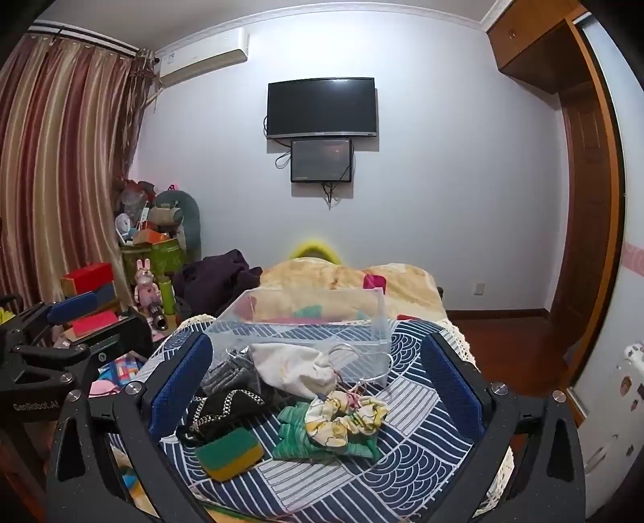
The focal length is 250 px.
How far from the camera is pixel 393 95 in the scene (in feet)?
4.417

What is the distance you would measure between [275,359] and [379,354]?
0.410 ft

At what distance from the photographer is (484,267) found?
5.172ft

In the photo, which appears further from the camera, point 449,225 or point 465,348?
point 449,225

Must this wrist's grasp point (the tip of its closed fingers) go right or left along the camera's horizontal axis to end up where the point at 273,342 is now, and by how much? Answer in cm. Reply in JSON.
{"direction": "left", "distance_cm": 5.3}

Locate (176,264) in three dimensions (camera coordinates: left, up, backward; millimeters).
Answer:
(1008, 20, -1620)

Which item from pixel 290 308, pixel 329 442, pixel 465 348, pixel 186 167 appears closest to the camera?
pixel 329 442

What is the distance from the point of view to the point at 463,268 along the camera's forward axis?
1.610m

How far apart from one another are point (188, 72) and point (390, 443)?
8.109ft

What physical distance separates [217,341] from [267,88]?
181.8 cm

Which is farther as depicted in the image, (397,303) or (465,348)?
(397,303)

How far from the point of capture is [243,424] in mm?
249

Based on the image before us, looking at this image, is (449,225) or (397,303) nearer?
(397,303)

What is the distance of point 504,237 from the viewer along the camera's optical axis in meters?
1.483

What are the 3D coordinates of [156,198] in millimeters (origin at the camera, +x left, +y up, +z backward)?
(1316, 571, -1711)

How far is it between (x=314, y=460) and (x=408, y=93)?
1.906m

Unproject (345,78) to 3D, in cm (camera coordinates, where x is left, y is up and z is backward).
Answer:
(-20.5, 125.8, -130.3)

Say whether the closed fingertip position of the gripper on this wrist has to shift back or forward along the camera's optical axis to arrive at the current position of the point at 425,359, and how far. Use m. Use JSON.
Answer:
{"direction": "back", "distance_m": 0.018}

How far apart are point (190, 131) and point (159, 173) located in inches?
18.28

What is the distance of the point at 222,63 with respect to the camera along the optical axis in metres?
1.389

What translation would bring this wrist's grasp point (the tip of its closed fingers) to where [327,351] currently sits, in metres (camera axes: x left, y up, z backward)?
(-0.014, -0.066, -0.165)

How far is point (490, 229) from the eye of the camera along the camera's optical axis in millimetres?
1489

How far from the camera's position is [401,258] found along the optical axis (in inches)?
65.65

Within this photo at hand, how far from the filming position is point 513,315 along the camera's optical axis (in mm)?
1615

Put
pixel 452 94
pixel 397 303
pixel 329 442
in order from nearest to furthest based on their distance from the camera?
pixel 329 442 < pixel 397 303 < pixel 452 94

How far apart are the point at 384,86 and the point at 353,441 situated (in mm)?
1871

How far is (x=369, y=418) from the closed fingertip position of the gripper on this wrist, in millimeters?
142
